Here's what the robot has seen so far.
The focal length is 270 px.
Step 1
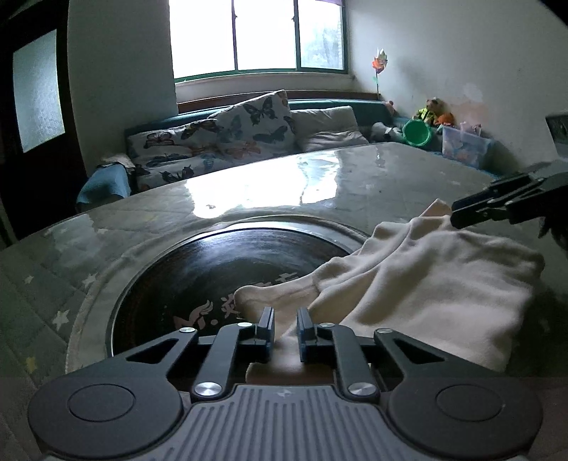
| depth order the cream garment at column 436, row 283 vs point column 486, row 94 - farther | point column 486, row 94 |
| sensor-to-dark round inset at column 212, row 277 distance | 9.6 inches |
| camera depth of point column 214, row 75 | 82.9 inches |
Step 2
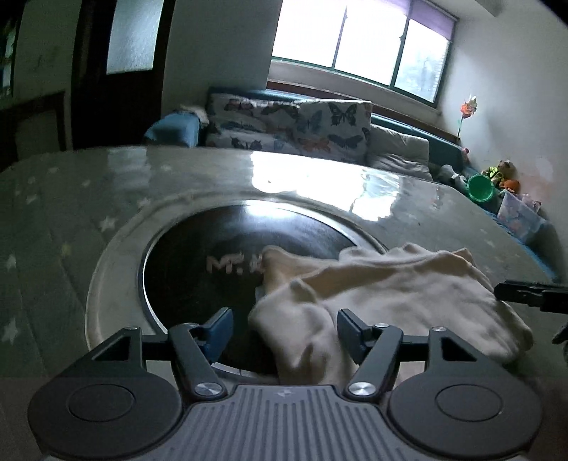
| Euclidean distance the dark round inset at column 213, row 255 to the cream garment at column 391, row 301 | 6.8 inches |
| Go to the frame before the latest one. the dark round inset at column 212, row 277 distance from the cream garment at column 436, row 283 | 7.6 inches |
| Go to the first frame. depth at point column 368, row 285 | 7.1 inches |
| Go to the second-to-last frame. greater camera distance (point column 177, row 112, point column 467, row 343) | point column 177, row 112 |
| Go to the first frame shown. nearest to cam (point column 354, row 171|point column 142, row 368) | point column 142, row 368 |
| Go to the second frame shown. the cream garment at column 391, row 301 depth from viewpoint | 8.6 inches |
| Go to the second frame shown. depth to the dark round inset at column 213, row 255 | 10.0 inches |
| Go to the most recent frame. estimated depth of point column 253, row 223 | 12.3 inches |
